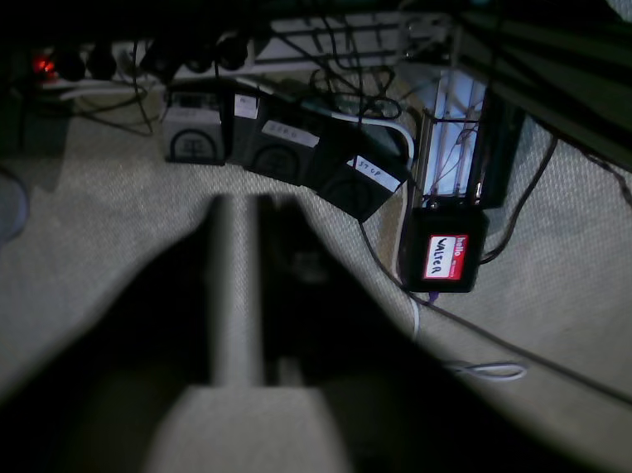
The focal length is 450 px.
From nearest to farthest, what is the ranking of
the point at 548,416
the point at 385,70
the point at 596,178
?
the point at 385,70
the point at 596,178
the point at 548,416

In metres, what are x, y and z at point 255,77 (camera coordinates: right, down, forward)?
(-0.081, -0.207, 0.586)

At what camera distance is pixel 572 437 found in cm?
104.6

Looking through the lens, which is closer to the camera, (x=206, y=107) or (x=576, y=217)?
(x=206, y=107)

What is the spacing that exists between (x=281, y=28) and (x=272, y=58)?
1.40 inches

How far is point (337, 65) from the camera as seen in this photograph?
0.573 m

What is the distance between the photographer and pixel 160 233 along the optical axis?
71.7cm

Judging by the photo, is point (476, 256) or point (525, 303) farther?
point (525, 303)

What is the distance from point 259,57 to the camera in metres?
0.567

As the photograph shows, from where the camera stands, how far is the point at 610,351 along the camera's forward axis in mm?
948

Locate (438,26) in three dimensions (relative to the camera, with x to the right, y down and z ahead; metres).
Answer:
(0.136, -0.239, 0.544)

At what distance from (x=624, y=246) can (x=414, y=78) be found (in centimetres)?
53.2

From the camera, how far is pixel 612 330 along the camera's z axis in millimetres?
927

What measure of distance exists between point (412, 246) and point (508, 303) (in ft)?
1.056

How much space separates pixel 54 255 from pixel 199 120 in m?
0.376

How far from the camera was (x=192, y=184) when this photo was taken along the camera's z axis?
2.248ft

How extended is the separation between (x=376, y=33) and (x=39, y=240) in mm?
617

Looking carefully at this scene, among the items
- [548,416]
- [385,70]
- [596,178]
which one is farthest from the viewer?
[548,416]

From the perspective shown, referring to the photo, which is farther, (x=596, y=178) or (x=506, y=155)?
(x=596, y=178)

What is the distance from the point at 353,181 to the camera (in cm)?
64.9

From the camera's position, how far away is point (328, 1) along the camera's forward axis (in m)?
0.544

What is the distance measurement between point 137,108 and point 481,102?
0.455m

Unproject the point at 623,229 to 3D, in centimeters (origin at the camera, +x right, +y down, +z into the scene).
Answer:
(50.9, -1.1, 83.5)
